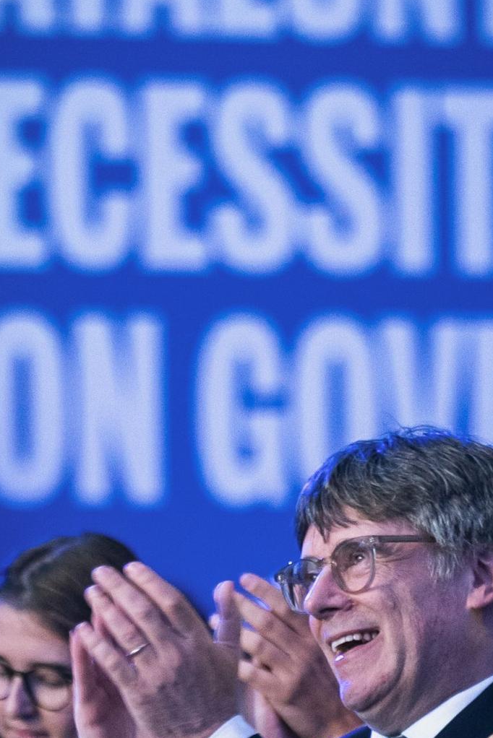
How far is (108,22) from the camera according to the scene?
9.34m

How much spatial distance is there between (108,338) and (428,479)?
5.18 meters

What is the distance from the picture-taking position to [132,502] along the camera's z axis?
9106mm

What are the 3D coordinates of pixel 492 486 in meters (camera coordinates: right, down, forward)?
(0.29, 0.14, 4.05)

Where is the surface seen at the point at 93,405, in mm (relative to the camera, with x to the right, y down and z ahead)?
(-405, 97, 9098)

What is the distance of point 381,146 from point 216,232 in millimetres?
508

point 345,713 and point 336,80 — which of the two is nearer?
point 345,713

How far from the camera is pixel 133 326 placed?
30.1 feet

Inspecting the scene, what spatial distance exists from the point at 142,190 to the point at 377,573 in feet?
17.4

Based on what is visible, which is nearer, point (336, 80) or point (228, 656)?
point (228, 656)

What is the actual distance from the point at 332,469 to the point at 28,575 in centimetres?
185

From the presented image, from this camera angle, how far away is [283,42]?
941cm

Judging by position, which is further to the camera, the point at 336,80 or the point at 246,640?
the point at 336,80

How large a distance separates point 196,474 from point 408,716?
203 inches

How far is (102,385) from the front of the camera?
911cm

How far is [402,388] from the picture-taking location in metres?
9.18

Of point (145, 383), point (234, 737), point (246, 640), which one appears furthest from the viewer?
point (145, 383)

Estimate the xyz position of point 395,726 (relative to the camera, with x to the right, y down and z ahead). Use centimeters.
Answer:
(18, 42, 402)

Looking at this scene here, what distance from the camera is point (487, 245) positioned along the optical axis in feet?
30.6

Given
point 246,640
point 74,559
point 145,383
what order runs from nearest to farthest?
point 246,640 < point 74,559 < point 145,383

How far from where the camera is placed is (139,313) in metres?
9.21

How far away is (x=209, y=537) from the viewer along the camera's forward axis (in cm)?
917

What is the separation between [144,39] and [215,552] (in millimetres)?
1411
